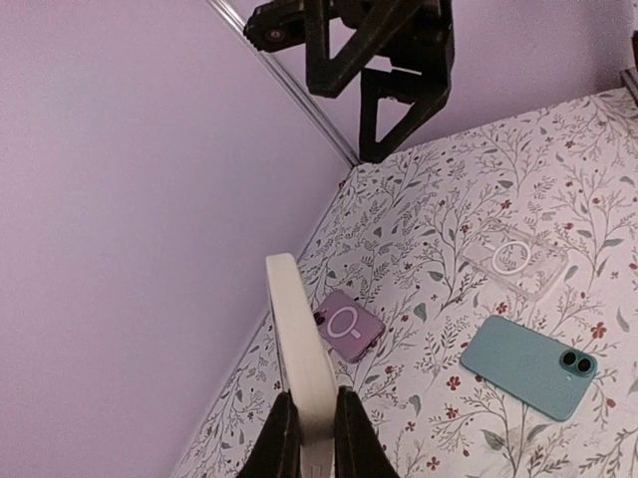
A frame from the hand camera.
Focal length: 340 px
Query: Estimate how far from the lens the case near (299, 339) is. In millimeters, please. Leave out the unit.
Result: 96
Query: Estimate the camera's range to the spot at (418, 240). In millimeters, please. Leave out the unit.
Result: 542
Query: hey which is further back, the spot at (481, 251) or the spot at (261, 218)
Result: spot at (261, 218)
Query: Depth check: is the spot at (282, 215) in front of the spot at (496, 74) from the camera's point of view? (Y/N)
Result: N.
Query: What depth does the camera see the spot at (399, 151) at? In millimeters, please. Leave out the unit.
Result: 850
